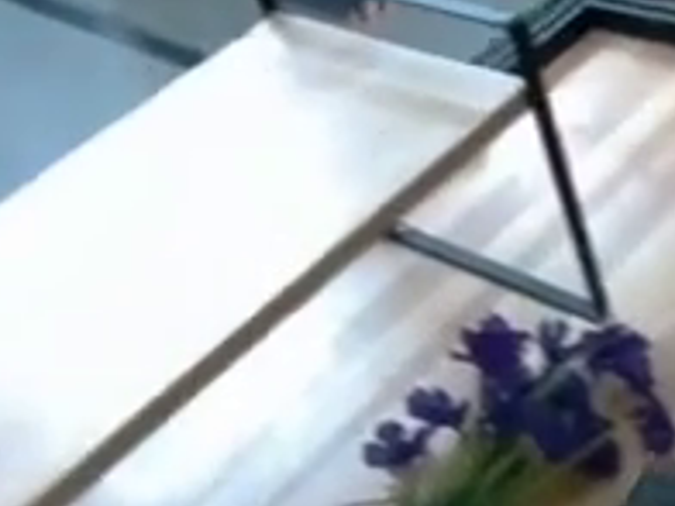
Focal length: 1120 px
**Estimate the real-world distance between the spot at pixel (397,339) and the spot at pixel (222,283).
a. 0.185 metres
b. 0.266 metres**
a

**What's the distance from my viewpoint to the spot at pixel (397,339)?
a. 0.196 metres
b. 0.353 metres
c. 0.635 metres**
c

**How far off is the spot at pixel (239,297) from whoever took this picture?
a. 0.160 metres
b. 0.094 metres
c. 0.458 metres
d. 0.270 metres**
c

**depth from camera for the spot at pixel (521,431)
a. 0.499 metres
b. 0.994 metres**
a

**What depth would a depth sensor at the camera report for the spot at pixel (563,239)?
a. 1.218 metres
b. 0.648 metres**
b

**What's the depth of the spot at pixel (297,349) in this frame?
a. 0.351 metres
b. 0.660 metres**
b

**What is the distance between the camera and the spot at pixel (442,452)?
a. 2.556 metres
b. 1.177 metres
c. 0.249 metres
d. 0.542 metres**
d

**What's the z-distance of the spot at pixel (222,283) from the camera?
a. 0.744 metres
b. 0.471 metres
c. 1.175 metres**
b

